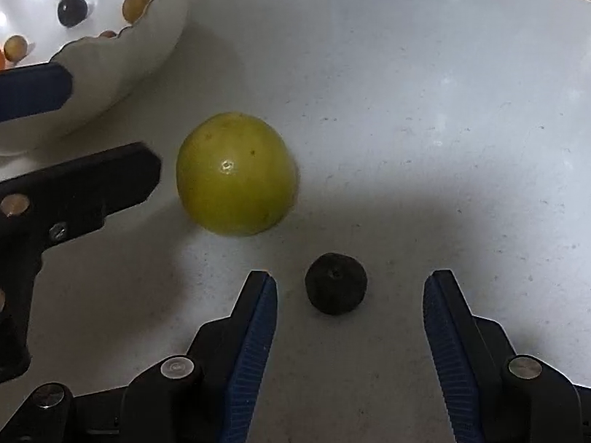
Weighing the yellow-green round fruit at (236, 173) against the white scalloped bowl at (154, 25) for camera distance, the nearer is the yellow-green round fruit.
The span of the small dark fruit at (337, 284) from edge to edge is 2.2cm.
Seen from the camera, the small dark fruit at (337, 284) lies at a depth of 15.1cm.
